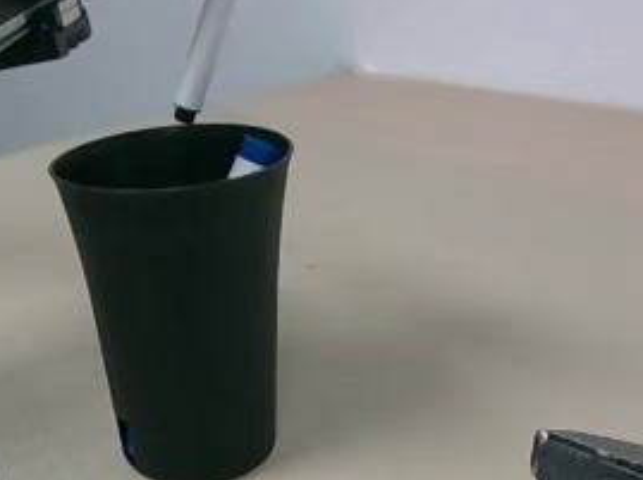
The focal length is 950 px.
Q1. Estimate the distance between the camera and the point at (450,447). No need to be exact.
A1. Looking through the camera, the point at (450,447) is about 346 mm away.

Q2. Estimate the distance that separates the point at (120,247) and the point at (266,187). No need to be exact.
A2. The actual distance between the point at (120,247) and the point at (266,187) is close to 49 mm.

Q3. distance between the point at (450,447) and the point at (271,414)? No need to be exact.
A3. The distance of the point at (450,447) from the point at (271,414) is about 66 mm.

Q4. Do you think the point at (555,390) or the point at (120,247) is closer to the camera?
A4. Out of the point at (555,390) and the point at (120,247), closest to the camera is the point at (120,247).

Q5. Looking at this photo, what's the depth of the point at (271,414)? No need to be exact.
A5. The distance from the camera to the point at (271,414) comes out to 341 mm.

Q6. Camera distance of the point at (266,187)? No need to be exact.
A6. The estimated depth of the point at (266,187) from the camera is 298 mm.

